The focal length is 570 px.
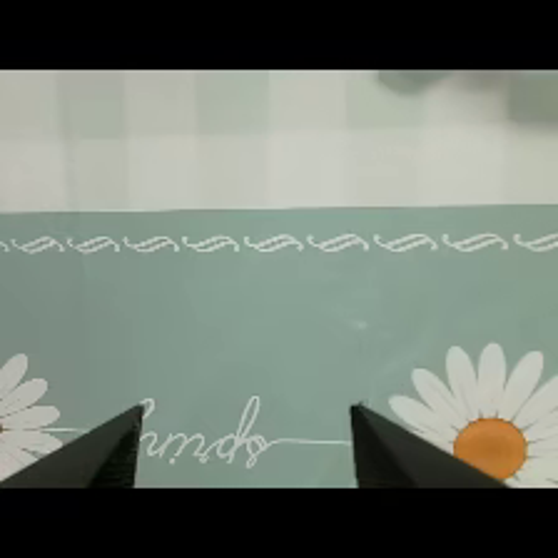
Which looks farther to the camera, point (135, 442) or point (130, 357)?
point (130, 357)

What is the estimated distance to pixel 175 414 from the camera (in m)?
0.355

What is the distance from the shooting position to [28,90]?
0.328 m

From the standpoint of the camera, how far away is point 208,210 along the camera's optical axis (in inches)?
12.83

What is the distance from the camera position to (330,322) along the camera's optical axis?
32.8 cm

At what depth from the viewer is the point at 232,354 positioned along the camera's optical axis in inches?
13.45

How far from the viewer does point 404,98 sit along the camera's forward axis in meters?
0.297

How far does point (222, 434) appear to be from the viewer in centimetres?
35.3

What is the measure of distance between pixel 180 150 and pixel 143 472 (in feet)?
0.660

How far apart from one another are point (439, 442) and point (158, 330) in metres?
0.179

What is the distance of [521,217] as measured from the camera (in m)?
0.300

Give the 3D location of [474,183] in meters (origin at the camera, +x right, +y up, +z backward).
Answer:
(0.122, 0.067, -0.300)

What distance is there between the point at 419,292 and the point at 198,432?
0.515 ft

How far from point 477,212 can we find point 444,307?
5.3 centimetres

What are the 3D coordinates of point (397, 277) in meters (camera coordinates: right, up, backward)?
(0.086, 0.018, -0.317)

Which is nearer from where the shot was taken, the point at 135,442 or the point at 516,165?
the point at 135,442

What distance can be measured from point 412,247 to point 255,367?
0.113 metres

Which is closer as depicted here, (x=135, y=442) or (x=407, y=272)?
(x=135, y=442)

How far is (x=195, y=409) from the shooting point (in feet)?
1.156

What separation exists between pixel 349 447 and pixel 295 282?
105 mm

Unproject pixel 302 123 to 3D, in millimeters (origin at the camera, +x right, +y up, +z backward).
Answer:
(32, 101, -307)
